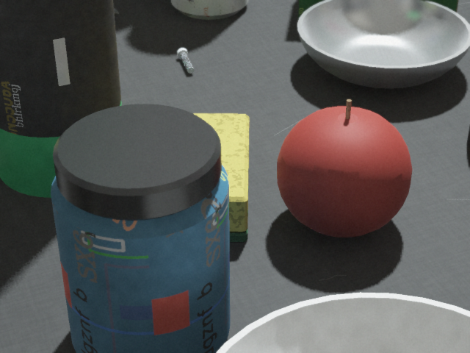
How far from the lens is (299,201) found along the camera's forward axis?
461 millimetres

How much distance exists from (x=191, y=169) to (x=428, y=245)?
0.179 m

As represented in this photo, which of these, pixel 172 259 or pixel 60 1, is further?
pixel 60 1

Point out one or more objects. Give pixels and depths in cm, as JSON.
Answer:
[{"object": "jar", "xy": [143, 231], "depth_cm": 34.9}, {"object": "bowl", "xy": [384, 40], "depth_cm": 67.0}]

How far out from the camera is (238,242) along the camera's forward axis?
48.3cm

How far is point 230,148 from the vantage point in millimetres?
506

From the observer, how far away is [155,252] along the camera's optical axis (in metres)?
0.354

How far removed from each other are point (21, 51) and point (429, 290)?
0.238 meters

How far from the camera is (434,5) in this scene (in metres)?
0.660

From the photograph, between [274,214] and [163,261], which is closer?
[163,261]

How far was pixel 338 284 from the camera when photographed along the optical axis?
0.456 m

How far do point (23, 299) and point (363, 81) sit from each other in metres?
0.269

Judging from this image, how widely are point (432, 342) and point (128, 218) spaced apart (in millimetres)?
137

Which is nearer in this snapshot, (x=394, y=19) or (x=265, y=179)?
(x=265, y=179)

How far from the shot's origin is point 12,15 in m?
0.456

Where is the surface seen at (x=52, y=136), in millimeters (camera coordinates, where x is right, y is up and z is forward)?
(-99, 22, 495)

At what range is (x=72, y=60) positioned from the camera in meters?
0.475

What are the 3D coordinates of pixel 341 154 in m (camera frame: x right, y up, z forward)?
(0.052, 0.011, 0.447)
